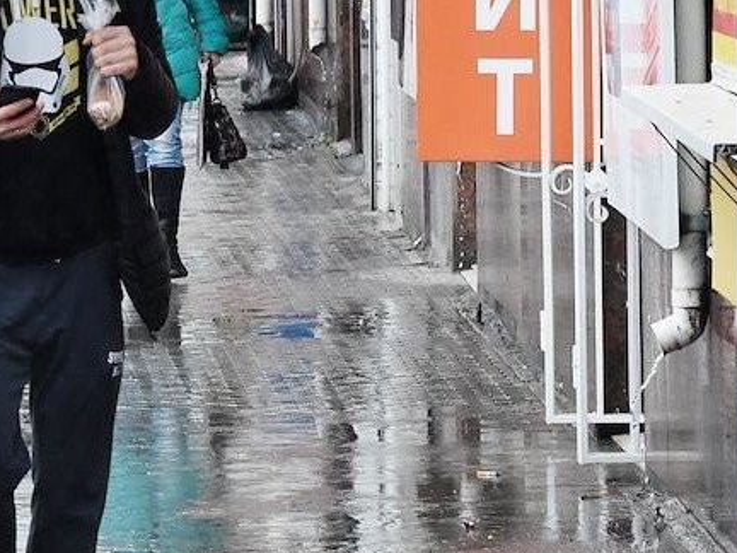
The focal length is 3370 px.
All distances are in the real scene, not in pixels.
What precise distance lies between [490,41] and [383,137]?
20.4ft

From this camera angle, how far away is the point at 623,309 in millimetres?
10849

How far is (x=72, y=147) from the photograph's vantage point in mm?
6958

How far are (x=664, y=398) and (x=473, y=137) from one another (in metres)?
1.25

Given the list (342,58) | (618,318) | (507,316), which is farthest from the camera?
(342,58)

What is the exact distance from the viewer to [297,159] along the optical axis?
65.6 feet

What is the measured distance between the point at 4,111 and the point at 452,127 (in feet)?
13.5

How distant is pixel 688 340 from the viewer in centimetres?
828

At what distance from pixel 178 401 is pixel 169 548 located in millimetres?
2368

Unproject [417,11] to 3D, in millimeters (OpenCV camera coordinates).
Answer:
(155, -849, 10806)

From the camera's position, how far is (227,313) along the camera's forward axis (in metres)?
13.7

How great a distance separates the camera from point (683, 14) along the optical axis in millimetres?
8757

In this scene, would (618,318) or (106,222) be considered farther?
(618,318)

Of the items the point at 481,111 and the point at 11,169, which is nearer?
the point at 11,169

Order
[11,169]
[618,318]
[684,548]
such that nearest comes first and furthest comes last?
[11,169] < [684,548] < [618,318]

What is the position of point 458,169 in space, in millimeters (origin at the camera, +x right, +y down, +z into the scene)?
(379, -453, 14349)

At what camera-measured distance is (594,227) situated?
1062 centimetres

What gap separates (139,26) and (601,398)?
3.82 meters

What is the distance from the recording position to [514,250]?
1237 cm

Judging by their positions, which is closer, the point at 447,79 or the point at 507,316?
the point at 447,79

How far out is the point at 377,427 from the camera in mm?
11053

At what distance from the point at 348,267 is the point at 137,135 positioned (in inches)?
318

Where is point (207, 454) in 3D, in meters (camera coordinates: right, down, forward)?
(-0.51, 0.56, 10.64)
